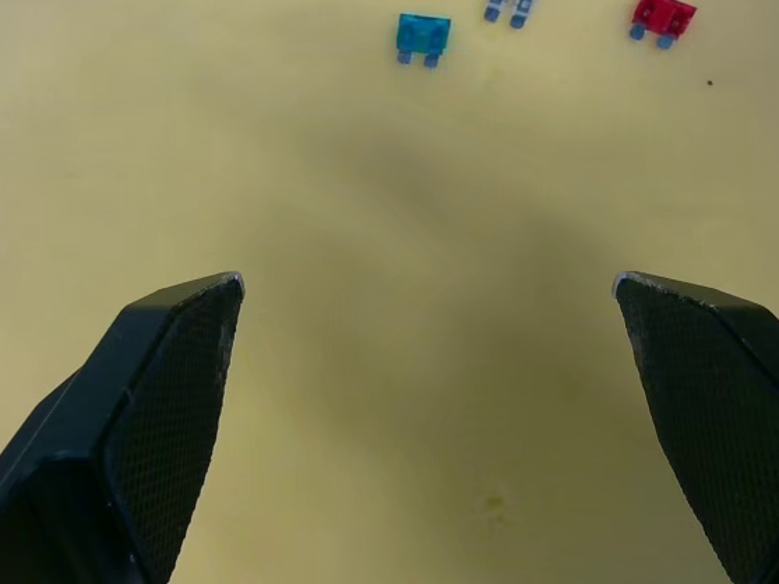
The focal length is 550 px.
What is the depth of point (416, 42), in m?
0.194
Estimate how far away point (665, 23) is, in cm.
18.6
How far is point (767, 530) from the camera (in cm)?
6.4
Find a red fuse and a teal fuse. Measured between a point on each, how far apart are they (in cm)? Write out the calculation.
Red fuse: at (663, 16), depth ≈ 18.5 cm
Teal fuse: at (422, 37), depth ≈ 19.3 cm
Offset across the image ≈ 8.2 cm
Depth offset = 19.3 − 18.5 = 0.8 cm
Straight-line distance = √(offset across the image² + depth offset²) = √(8.2² + 0.8²) = 8.2 cm
